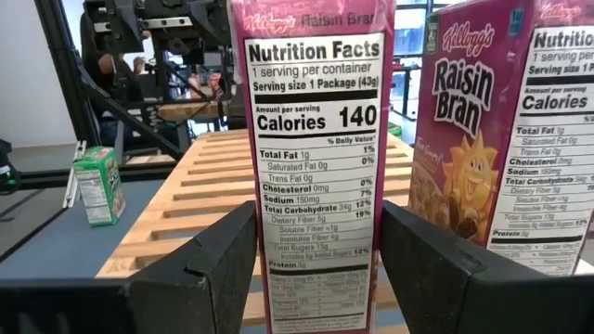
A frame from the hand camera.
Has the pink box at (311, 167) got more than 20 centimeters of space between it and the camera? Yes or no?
no
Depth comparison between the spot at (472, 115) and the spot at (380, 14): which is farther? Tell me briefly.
Farther: the spot at (472, 115)
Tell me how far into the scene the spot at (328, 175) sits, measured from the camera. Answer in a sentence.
The camera is 8.9 centimeters from the spot at (328, 175).
